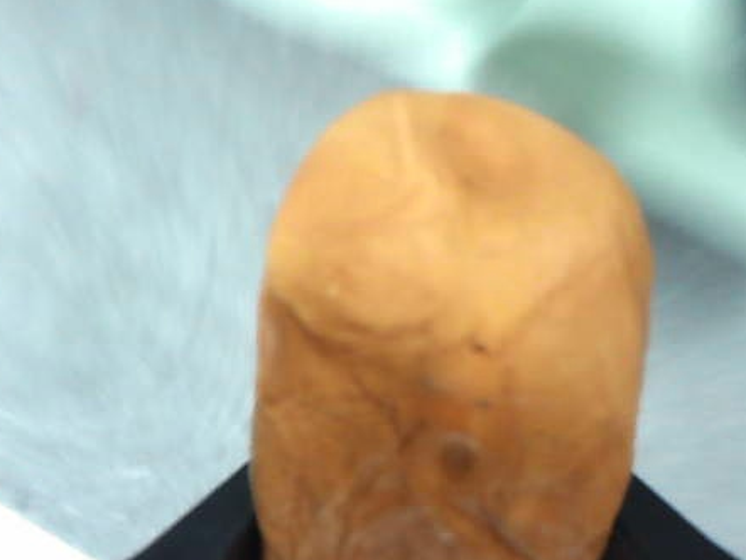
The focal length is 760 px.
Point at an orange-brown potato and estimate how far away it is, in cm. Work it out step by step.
Pixel: (458, 294)
Opposite edges: (258, 381), (637, 402)
Size in the image = sqrt((637 - 258)^2 + (402 - 381)^2) = 380 px
Real size ≈ 4.5 cm
Depth = focal length * real size / size in the image = 760 * 4.5 / 380 = 9.0 cm
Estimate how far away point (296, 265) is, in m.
0.09
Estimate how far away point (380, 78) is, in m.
0.20
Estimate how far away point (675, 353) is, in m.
0.20
